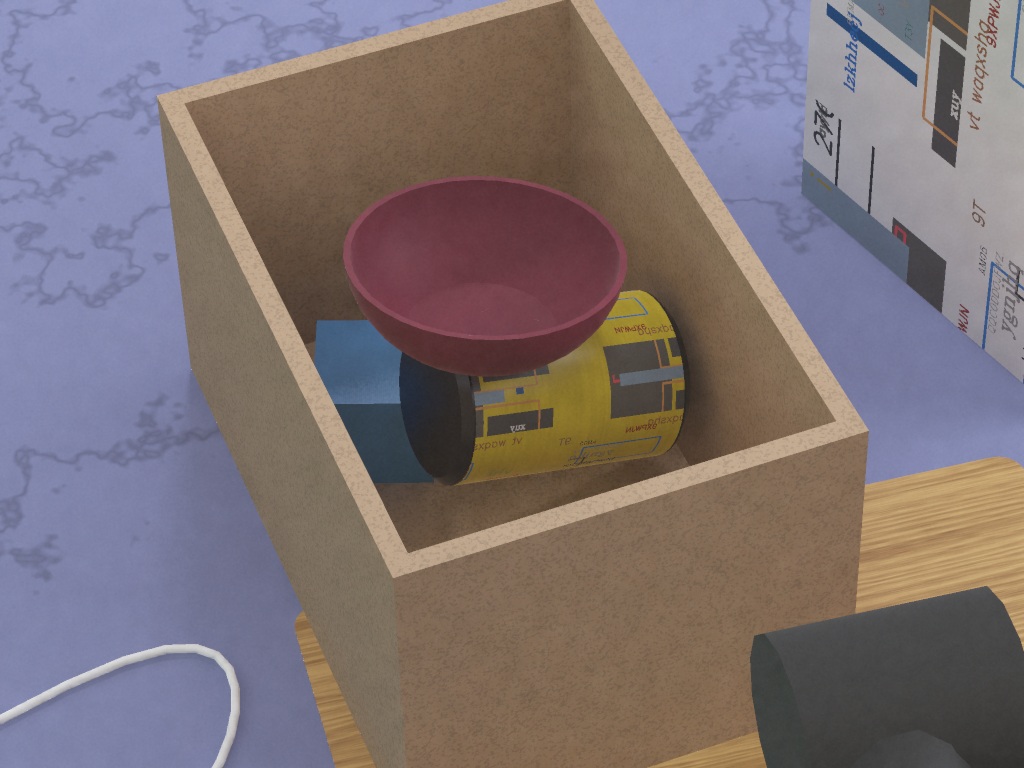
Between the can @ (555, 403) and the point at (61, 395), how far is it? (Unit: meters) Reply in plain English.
Roughly 0.27 m in a straight line.
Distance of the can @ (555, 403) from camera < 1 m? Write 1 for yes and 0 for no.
0
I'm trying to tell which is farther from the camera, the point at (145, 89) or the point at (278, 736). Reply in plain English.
That would be the point at (145, 89).
